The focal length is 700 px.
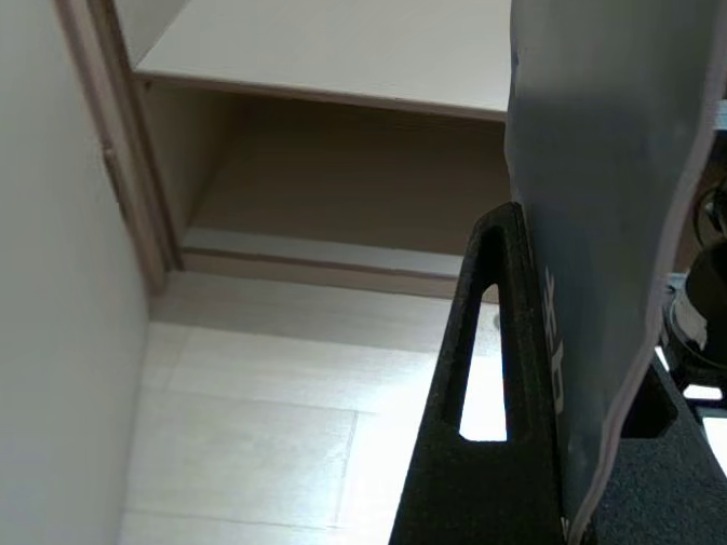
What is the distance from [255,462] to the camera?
1067 millimetres

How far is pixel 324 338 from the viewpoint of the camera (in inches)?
47.93

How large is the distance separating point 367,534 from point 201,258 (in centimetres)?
55.0

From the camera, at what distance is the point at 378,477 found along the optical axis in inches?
41.43

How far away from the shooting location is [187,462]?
1068mm

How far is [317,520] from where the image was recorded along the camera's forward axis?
100.5 centimetres

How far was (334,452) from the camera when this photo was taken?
1078 millimetres

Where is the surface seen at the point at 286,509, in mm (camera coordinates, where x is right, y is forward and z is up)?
(-104, 1018, -331)

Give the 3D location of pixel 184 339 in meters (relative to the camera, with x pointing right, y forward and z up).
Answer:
(-0.287, 1.204, -0.108)

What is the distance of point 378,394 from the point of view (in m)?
1.148

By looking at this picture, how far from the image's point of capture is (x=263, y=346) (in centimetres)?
120.1

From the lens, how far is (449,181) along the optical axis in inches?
55.47

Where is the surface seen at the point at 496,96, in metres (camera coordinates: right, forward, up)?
(0.190, 0.990, 0.253)
